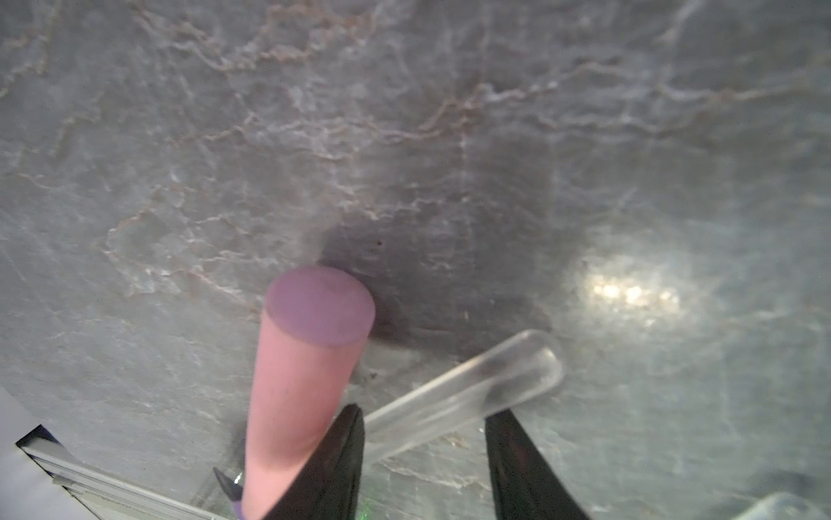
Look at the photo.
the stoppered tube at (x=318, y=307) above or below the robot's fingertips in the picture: above
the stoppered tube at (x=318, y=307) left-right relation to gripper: left
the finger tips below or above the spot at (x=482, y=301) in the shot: below
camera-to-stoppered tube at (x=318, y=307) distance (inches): 3
